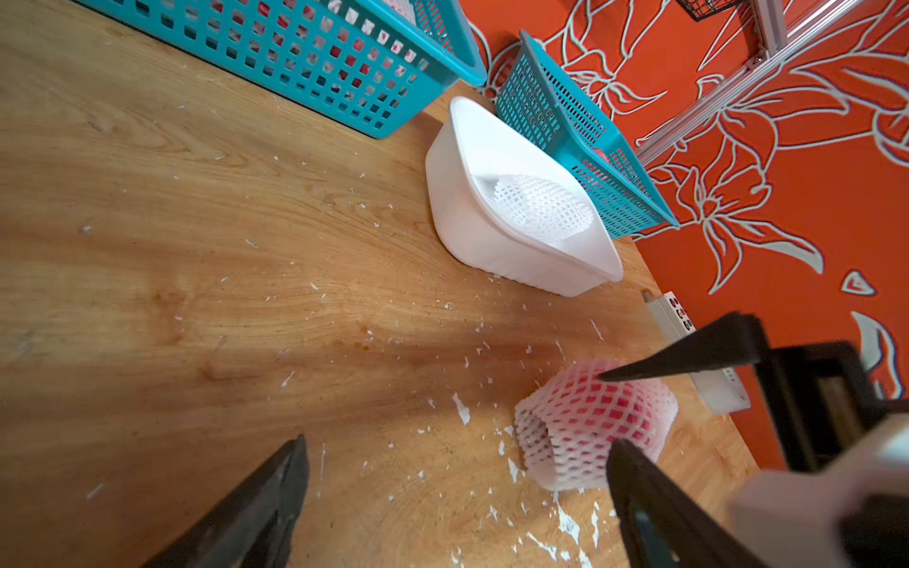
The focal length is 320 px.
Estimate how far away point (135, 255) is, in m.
0.143
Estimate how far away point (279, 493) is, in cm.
8.2
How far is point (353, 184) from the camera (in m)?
0.251
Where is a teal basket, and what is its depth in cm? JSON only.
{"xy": [544, 107], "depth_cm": 42.4}
